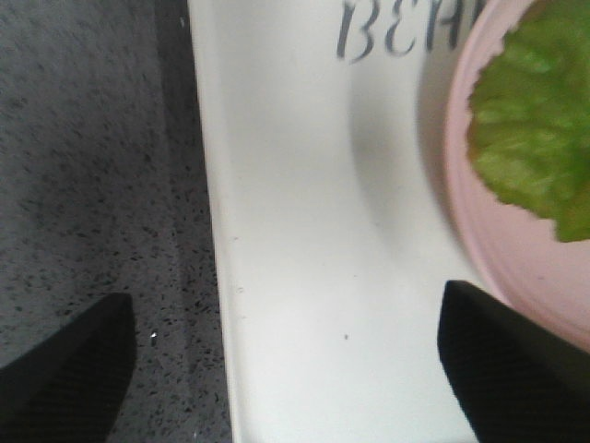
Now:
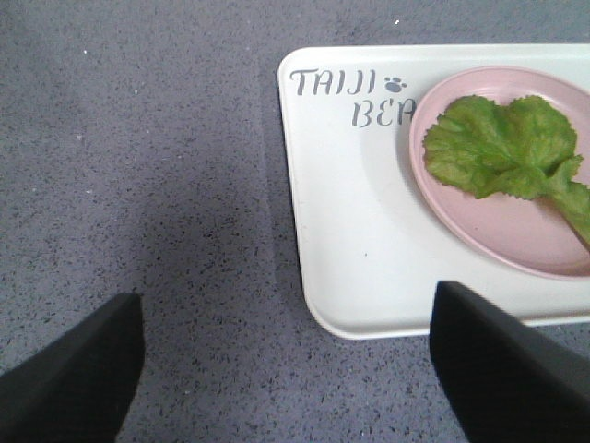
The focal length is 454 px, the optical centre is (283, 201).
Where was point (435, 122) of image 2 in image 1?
[498, 48]
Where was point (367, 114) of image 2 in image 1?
[367, 30]
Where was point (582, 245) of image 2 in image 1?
out of view
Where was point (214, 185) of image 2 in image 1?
[69, 206]
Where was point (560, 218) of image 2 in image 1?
out of view
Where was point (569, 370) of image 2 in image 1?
on the gripper
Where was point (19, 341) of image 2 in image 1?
out of view
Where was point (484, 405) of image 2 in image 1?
on the gripper
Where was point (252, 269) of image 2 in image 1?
[147, 374]
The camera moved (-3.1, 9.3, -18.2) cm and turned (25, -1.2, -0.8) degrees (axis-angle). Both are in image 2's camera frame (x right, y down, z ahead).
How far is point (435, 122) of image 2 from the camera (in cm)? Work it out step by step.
Same point in image 1: (498, 48)
Lens distortion: small
Corrected for the turn = (498, 48) rotated by (-25, 1.2, 0.8) degrees = (500, 254)
Disparity in y = 254 - 122 = 132 px
Pixels from centre = 254 - 201 = 53 px
Depth = (focal length * move down - pixels from centre * move ahead) / disparity = (454 * 9.3 - 53 * (-18.2)) / 132 = (4222.2 - (-964.6)) / 132 = 5186.8 / 132 = 39.3 cm
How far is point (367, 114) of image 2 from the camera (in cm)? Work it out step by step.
Same point in image 1: (367, 30)
Lens distortion: small
Corrected for the turn = (367, 30) rotated by (-25, 1.2, 0.8) degrees = (372, 237)
Disparity in y = 237 - 114 = 123 px
Pixels from centre = 237 - 201 = 36 px
Depth = (focal length * move down - pixels from centre * move ahead) / disparity = (454 * 9.3 - 36 * (-18.2)) / 123 = (4222.2 - (-655.2)) / 123 = 4877.4 / 123 = 39.7 cm
